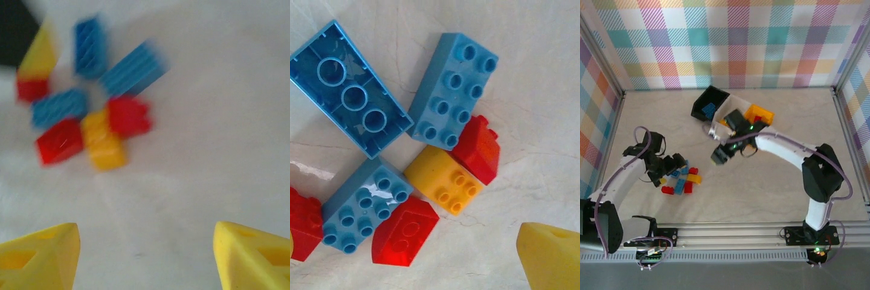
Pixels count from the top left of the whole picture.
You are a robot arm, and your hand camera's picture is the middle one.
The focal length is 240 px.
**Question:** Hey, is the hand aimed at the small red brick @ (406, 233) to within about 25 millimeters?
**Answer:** no

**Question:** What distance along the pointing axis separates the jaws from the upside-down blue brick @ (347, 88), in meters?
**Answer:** Still 0.045 meters.

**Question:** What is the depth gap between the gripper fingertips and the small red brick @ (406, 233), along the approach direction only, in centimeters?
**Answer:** Close to 5.5 centimeters.

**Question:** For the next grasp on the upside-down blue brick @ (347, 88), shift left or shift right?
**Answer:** Going by the photo, left.

